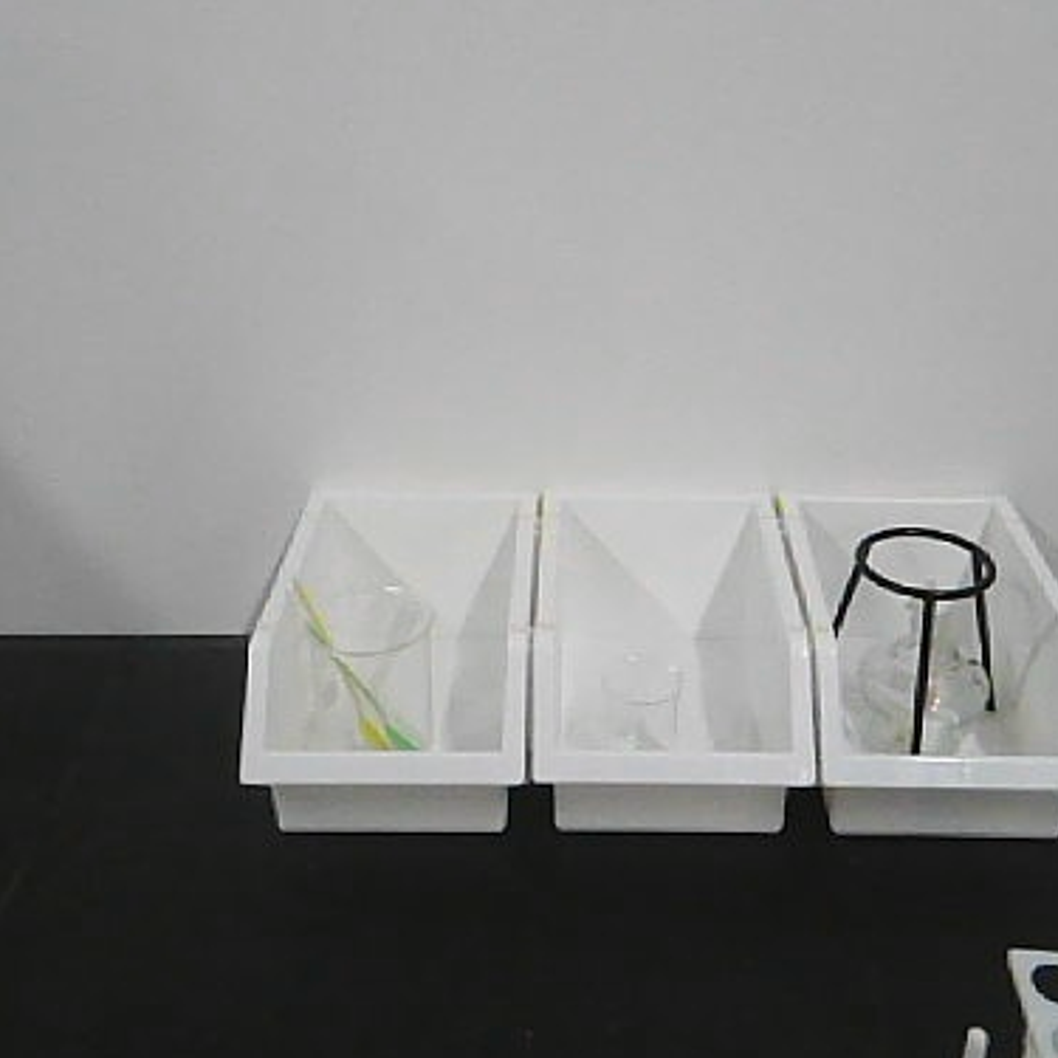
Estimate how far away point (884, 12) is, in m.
0.81
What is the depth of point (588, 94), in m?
0.83
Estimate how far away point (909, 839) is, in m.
0.79
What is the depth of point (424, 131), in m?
0.84
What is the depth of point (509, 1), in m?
0.81
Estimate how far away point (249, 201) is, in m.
0.85
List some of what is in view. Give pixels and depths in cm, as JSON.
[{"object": "black wire tripod stand", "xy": [859, 571], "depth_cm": 92.9}, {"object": "large clear glass beaker", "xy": [368, 647], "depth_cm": 95.0}, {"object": "small clear glass beaker", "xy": [639, 686], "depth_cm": 90.5}, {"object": "clear glassware in right bin", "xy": [915, 684], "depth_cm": 85.6}, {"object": "yellow green stirring stick", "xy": [376, 726], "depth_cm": 86.4}]
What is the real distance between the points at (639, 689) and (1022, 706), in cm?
24.0
